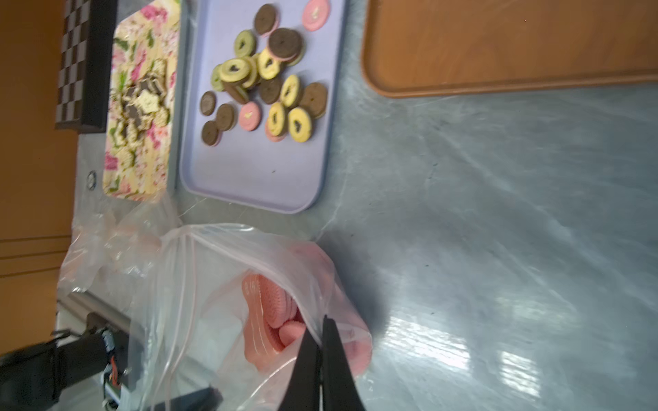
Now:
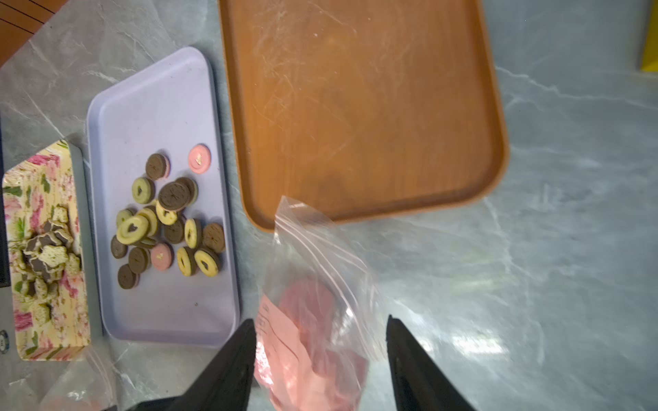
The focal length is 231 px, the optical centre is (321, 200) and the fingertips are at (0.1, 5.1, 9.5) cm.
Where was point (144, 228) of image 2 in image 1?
[245, 71]
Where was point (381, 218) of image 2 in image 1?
[552, 93]
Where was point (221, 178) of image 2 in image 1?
[336, 39]
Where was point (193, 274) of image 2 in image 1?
[281, 136]
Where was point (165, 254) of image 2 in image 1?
[254, 114]
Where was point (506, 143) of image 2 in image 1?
out of view
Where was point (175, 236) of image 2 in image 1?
[270, 95]
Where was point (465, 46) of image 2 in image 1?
out of view
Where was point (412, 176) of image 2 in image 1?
[630, 41]
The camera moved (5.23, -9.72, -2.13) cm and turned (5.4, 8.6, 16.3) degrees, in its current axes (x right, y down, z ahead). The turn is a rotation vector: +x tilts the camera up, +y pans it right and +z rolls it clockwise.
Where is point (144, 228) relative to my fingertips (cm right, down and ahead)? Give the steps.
In image 1: (245, 71)
Lens distortion: small, but non-square pixels can throw off triangulation
Depth ~ 24.9 cm
Right of the camera ~ -19.2 cm
Down from the camera ~ 2.8 cm
From the fingertips = (right, down, depth) - fingertips = (-19.2, 2.8, 24.9) - (0.1, 5.1, 9.5) = (-19.3, -2.3, 15.4) cm
Between the fingers? no
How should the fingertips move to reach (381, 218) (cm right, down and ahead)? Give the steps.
In image 1: (552, 93)
Lens distortion: small
With the camera's turn undone = (552, 93) rotated by (-5.4, -8.6, -16.3) degrees = (455, 82)
Disparity in y = 82 - 218 = -136 px
Pixels from centre = 82 - 200 = -118 px
Depth = (focal length * move down - pixels from centre * move ahead) / disparity = (231 * (-9.72) - (-118) * (-2.13)) / (-136) = (-2245.32 - 251.34) / (-136) = -2496.66 / (-136) = 18.4 cm
Right of the camera = (x - centre x) * depth / focal length = (381 - 321) * 18.4 / 231 = 4.8 cm
Down from the camera = (y - centre y) * depth / focal length = (218 - 200) * 18.4 / 231 = 1.4 cm
From the fingertips = (right, down, depth) - fingertips = (4.8, 1.4, 18.4) - (0.1, 5.1, 9.5) = (4.7, -3.7, 8.9) cm
Between the fingers? no
